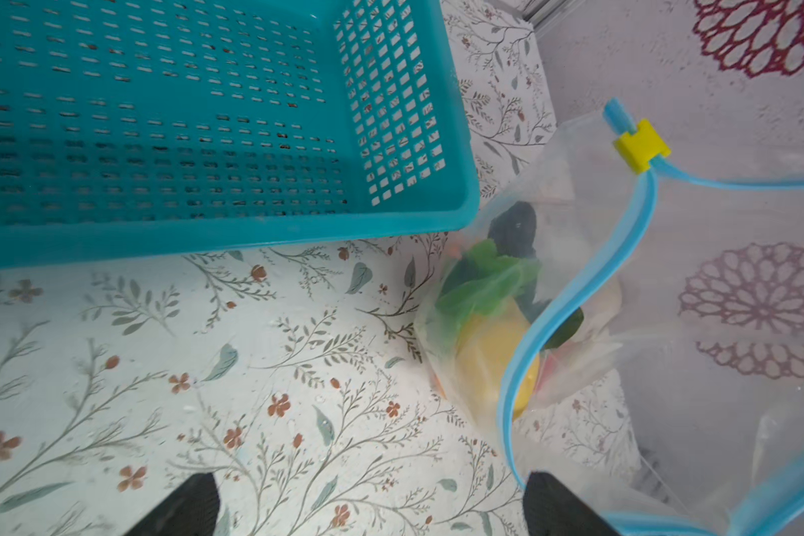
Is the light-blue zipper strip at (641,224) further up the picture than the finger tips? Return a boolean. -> True.
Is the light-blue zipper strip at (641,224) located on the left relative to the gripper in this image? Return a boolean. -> False
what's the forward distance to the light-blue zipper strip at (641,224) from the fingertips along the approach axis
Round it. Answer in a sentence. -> The approach depth from the fingertips to the light-blue zipper strip at (641,224) is about 6 cm.
